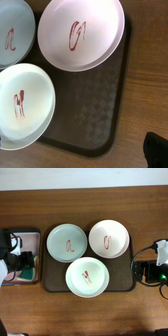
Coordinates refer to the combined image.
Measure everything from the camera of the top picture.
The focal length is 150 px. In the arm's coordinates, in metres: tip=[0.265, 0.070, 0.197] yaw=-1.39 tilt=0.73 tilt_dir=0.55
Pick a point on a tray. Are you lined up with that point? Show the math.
Tray: pixel (95, 117)
Where the gripper would land if lowered straight down: (104, 127)
Error right in the picture ~ -0.016 m
Error up in the picture ~ 0.019 m
Picture right, in the arm's axes = (cos(yaw), sin(yaw)) = (cos(-1.39), sin(-1.39)) = (0.180, -0.984)
Picture up, in the arm's axes = (-sin(yaw), cos(yaw)) = (0.984, 0.180)
Move = error right * picture right + error up * picture up = -0.016 * (0.180, -0.984) + 0.019 * (0.984, 0.180) = (0.016, 0.019) m
Target = tip + move = (0.265, 0.070) + (0.016, 0.019) = (0.281, 0.089) m
Distance to move = sqrt(0.016**2 + 0.019**2) = 0.025 m
Lined up (within 0.02 m)? 0.025 >= 0.02, so no
